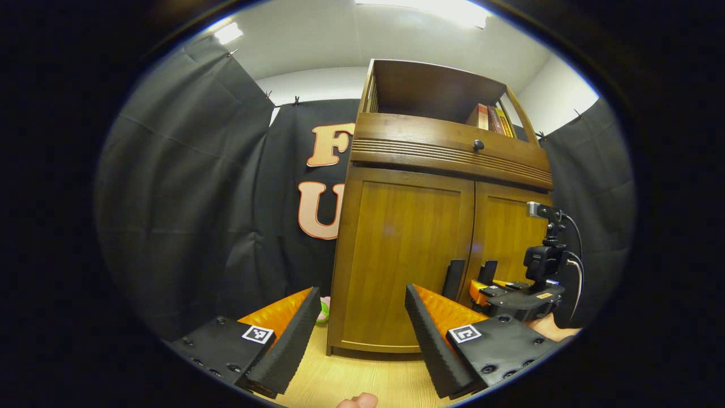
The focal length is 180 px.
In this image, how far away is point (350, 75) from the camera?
42.58 inches

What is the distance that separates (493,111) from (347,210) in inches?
28.73

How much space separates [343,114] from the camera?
0.976m

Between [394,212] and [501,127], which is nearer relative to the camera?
[394,212]

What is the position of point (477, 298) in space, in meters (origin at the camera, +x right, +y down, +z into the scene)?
(0.229, 0.206, 0.260)

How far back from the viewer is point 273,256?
91.0cm

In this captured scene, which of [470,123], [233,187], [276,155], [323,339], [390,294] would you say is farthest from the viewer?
[276,155]

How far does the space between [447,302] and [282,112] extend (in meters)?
1.394

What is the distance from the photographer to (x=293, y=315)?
0.301 feet

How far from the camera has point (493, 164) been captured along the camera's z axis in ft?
1.115

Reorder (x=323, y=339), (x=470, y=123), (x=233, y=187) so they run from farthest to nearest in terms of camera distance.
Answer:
(x=233, y=187) > (x=470, y=123) > (x=323, y=339)

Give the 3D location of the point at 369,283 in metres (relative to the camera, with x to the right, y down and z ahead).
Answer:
(0.017, 0.186, 0.356)

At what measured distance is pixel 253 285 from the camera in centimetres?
78.6

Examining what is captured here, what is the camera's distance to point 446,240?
0.349m

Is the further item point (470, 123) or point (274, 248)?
point (274, 248)

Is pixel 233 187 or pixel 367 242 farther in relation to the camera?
pixel 233 187

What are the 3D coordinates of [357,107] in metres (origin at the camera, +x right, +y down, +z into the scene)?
(-0.025, -0.698, 0.971)

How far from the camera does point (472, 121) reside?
1.928ft

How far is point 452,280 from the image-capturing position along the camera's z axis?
0.300 metres

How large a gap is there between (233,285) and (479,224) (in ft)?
3.508

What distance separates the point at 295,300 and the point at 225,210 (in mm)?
859

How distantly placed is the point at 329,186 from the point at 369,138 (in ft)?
1.744

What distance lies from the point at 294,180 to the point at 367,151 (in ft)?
2.290
